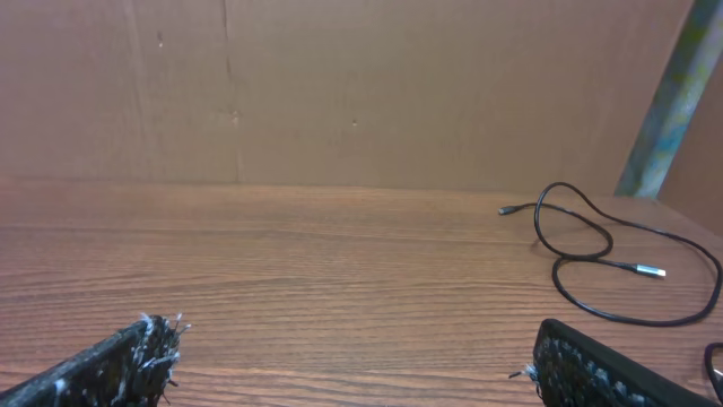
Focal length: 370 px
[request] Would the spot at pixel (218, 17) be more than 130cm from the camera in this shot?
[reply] No
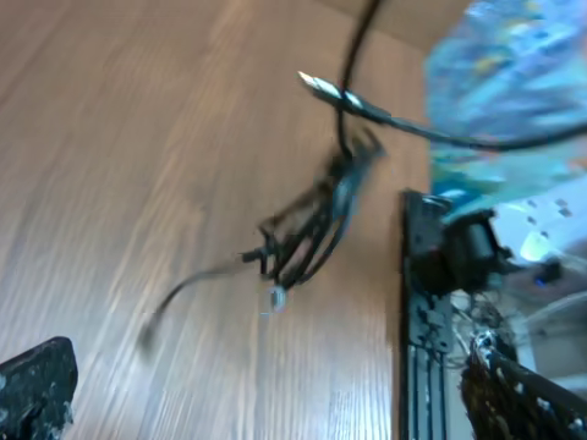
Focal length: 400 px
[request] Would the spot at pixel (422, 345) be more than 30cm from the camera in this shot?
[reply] Yes
